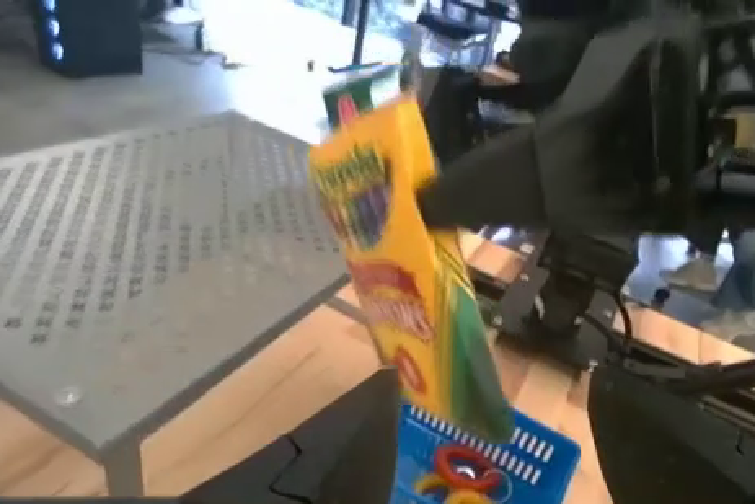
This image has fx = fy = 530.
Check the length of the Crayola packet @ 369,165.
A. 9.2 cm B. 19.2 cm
A. 9.2 cm
